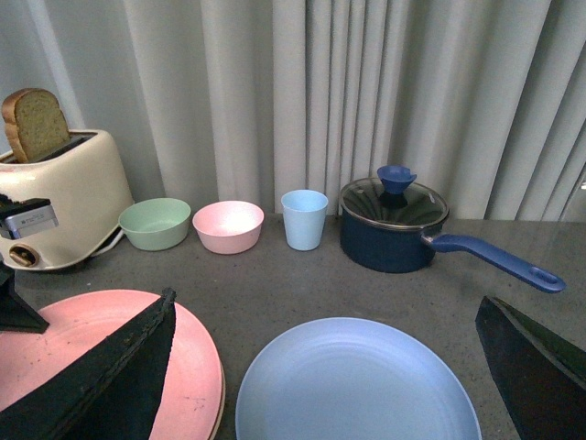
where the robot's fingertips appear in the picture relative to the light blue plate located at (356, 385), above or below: above
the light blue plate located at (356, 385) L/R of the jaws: right
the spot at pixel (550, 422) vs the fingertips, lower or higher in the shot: lower
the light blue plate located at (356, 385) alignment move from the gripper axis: 0.059 m right / 0.270 m down
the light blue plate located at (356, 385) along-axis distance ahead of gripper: 0.172 m
